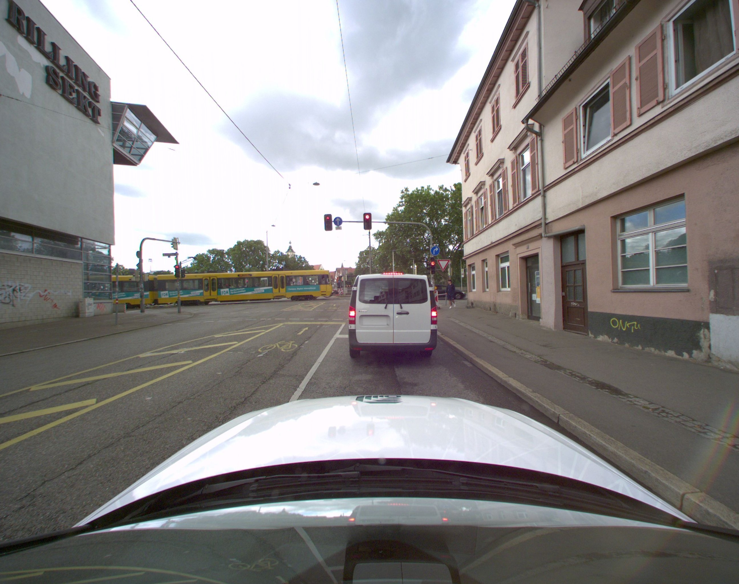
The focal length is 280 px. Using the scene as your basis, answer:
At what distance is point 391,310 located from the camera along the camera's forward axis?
18.2ft

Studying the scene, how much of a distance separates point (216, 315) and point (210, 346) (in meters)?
10.3

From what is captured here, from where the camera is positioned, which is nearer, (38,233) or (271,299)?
(38,233)

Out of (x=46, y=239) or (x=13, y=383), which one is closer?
(x=13, y=383)

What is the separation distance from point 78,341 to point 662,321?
1681 cm

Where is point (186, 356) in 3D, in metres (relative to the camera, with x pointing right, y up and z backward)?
(-4.37, -1.52, -6.41)

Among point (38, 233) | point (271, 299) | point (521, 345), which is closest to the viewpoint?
point (521, 345)

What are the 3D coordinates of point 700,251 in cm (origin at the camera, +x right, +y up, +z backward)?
(588, 69, -499)

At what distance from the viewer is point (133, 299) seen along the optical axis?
28.5 m

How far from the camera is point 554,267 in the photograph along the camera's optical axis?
29.6ft

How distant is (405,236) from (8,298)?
36.7 metres

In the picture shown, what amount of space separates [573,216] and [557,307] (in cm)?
284

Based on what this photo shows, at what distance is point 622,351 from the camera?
601cm

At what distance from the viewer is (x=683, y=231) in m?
5.16

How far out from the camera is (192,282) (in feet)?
97.1

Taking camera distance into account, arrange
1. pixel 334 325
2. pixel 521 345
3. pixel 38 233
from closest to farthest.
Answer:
pixel 521 345
pixel 334 325
pixel 38 233

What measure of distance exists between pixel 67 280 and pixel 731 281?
2609cm

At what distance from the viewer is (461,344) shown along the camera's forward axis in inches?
277

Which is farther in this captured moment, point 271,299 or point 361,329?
point 271,299

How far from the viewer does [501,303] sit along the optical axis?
13.4m

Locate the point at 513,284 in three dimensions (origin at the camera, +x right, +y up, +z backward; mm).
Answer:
(6038, 259, -12032)

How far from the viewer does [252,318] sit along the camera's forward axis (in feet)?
45.1

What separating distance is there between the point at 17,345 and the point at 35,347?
1.13 meters
